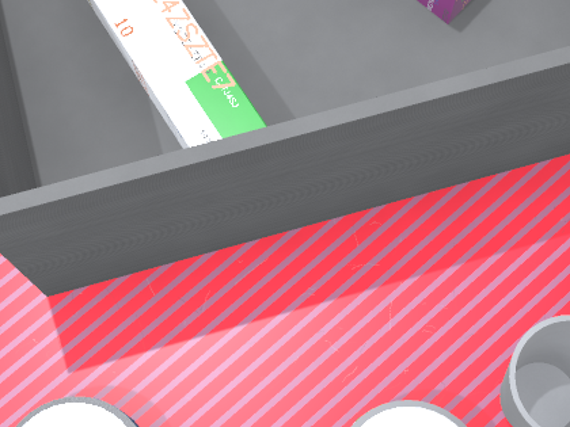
Need the closer of the spot at (x=519, y=27) and the spot at (x=87, y=420) to the camera. Tell me briefly. The spot at (x=87, y=420) is the nearer one.
How far does the box at pixel (x=152, y=27) sit from the spot at (x=41, y=359), in cm? Tell me briefly. ~21.1 cm
If I'm looking through this camera, how far away is the spot at (x=41, y=359), in cm? Tell me briefly. Looks like 66.2 cm.
